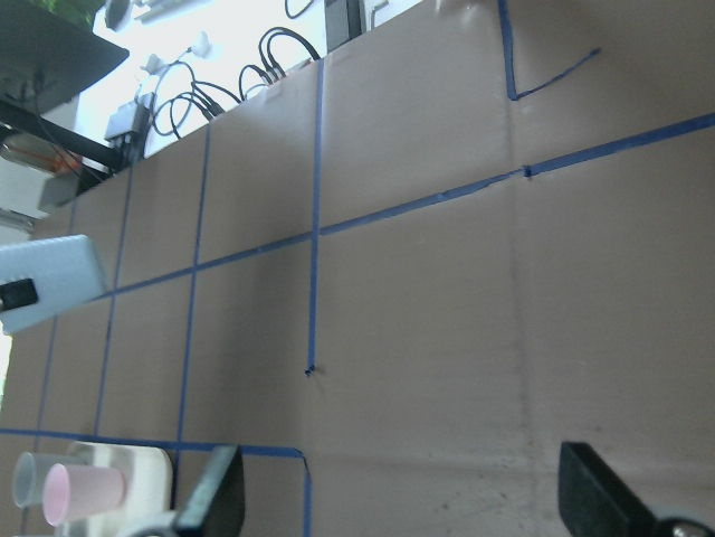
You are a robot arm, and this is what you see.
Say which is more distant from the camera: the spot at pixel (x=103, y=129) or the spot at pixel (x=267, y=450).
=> spot at pixel (x=103, y=129)
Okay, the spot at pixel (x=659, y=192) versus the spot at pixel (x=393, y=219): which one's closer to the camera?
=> spot at pixel (x=659, y=192)
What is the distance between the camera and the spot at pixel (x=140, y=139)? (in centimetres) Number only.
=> 109.9
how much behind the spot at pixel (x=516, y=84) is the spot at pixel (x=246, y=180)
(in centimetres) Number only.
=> 24.0
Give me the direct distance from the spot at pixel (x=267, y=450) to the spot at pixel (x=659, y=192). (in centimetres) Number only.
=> 45.6
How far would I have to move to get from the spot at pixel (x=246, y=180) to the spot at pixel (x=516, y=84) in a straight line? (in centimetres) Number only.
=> 38.7
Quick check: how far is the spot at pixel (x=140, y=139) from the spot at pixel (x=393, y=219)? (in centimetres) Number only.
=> 78.8
